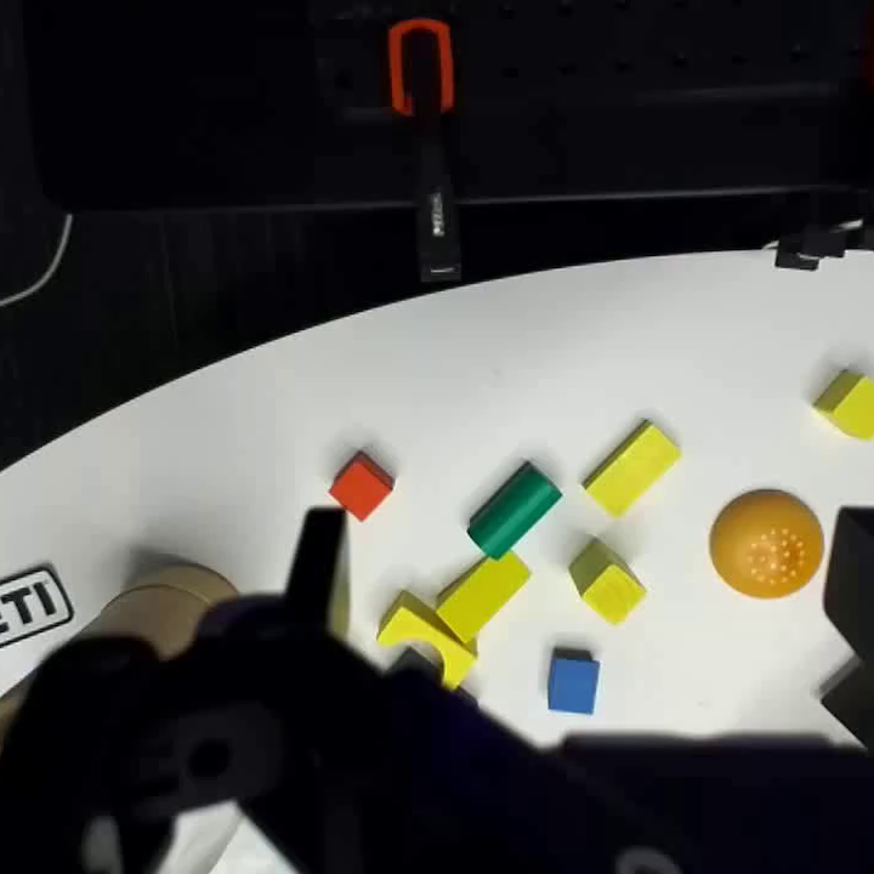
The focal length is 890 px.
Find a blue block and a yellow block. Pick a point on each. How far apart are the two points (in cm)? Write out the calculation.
Blue block: at (575, 669), depth ~ 58.3 cm
Yellow block: at (640, 459), depth ~ 55.4 cm
Gap across the image ~ 14.3 cm
Depth gap = 58.3 - 55.4 = 2.9 cm
Total distance = sqrt(gap across the image**2 + depth gap**2) = sqrt(14.3**2 + 2.9**2) = 14.6 cm
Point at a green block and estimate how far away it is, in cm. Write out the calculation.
Pixel: (527, 495)
Edges: (478, 546), (545, 477)
Size in pixels = sqrt((545 - 478)**2 + (546 - 477)**2) = 96 px
True size ~ 5.9 cm
Depth = focal length * true size / size in pixels = 890 * 5.9 / 96 = 54.7 cm
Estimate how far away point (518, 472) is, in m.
0.577
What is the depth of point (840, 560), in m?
0.156
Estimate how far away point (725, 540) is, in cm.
57.1
